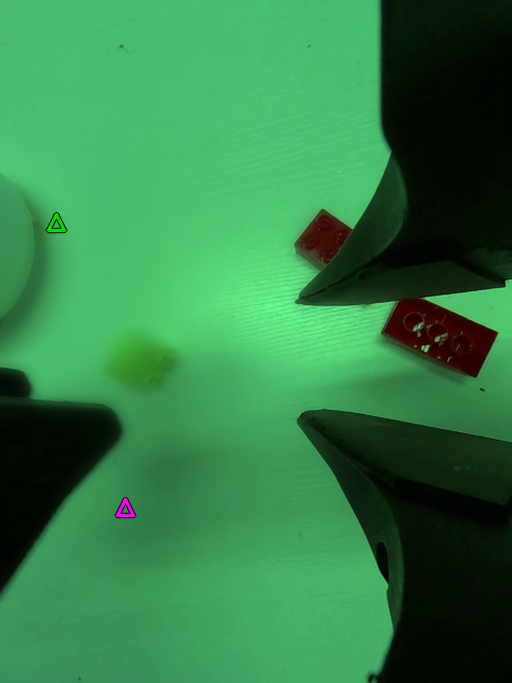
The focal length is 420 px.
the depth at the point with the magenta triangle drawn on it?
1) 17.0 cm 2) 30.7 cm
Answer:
2
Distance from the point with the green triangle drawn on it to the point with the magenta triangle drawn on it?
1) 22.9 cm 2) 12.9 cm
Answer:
1
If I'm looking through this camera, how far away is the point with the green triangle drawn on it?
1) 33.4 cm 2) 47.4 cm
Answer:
1
